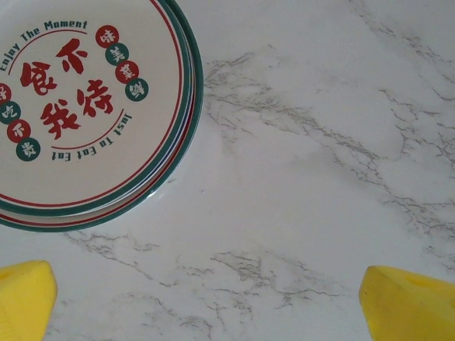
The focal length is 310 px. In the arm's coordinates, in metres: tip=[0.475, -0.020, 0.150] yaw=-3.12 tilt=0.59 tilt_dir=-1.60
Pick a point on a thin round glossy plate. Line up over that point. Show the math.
Thin round glossy plate: at (72, 104)
Where the gripper would land: (203, 237)
Error right in the image: about -0.092 m
Error up in the image: about 0.093 m
Image right, in the arm's axes = (cos(yaw), sin(yaw)) = (cos(-3.12), sin(-3.12)) = (-1.000, -0.022)
Image up, in the arm's axes = (-sin(yaw), cos(yaw)) = (0.022, -1.000)
Move = error right * image right + error up * image up = -0.092 * (-1.000, -0.022) + 0.093 * (0.022, -1.000) = (0.094, -0.091) m
New position = tip + move = (0.475, -0.020) + (0.094, -0.091) = (0.569, -0.111) m
Distance to move = sqrt(0.094^2 + (-0.091)^2) = 0.131 m
Lined up before moving (within 0.02 m)? 0.131 >= 0.02, so no
